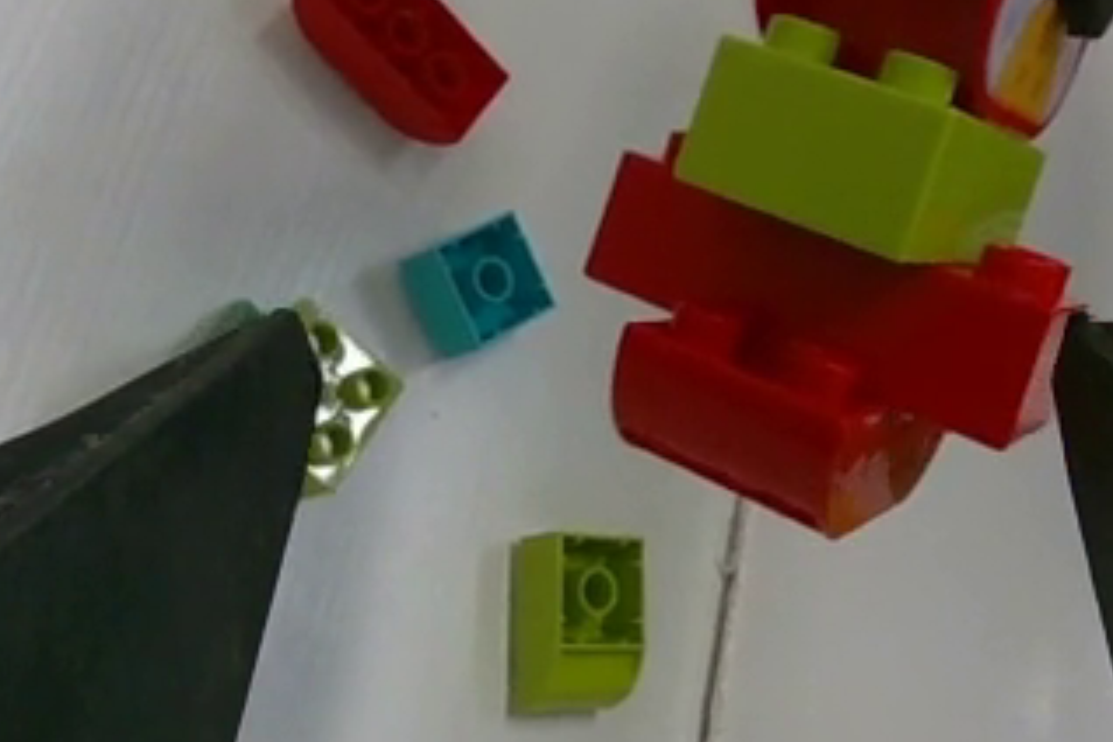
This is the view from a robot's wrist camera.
Compared to 10 mm, is the yellow-green brick at pixel (x=862, y=162) wider? Answer yes or no.
yes
Range to the yellow-green brick at pixel (x=862, y=162)? Tell me briefly.
Somewhere near 162 mm.
